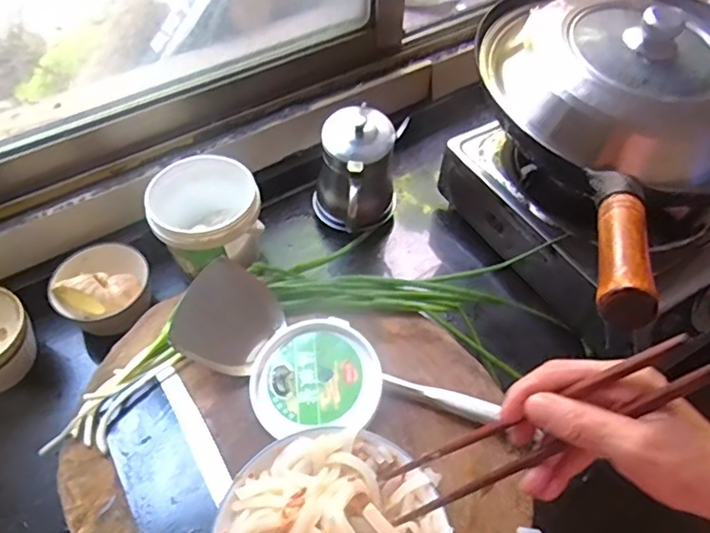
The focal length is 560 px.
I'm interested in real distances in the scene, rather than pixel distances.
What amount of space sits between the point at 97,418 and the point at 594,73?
0.585m

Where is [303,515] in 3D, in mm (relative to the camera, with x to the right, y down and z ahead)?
(-40, 193, 434)

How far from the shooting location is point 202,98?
2.538ft

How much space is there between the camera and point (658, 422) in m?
0.306

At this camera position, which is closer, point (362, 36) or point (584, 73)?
point (584, 73)

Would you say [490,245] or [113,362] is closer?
[113,362]

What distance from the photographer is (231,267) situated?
1.926 feet

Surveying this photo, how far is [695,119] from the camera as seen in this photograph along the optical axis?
1.762 ft

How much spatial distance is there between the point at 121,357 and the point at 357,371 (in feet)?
0.782

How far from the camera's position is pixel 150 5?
2.936 feet

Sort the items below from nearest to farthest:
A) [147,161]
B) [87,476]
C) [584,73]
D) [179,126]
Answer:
[87,476], [584,73], [147,161], [179,126]

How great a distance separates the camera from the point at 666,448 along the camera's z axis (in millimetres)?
297

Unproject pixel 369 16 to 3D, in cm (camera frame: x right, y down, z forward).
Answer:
(2.0, -34.5, 77.4)

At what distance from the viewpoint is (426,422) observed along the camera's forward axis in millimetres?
538

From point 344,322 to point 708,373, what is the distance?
13.28 inches

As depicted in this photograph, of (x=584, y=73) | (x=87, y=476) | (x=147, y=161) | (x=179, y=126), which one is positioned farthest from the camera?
(x=179, y=126)

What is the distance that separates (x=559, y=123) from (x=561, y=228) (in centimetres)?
13.5

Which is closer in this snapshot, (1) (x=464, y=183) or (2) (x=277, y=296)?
(2) (x=277, y=296)

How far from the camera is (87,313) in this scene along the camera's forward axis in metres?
0.642

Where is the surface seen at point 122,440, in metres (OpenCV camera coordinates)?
(-0.214, 0.160, 0.516)

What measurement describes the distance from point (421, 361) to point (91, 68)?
0.688m

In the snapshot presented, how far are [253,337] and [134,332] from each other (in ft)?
0.410

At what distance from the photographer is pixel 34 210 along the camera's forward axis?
64.4 centimetres
